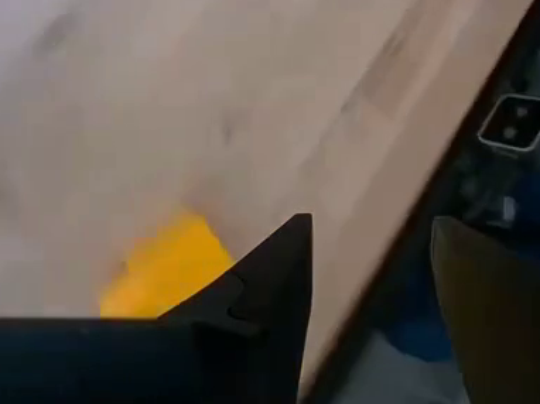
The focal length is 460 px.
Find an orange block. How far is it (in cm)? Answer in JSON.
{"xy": [164, 269], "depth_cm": 20.1}
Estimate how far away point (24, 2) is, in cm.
18.6
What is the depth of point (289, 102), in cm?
25.8
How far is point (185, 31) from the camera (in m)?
0.222
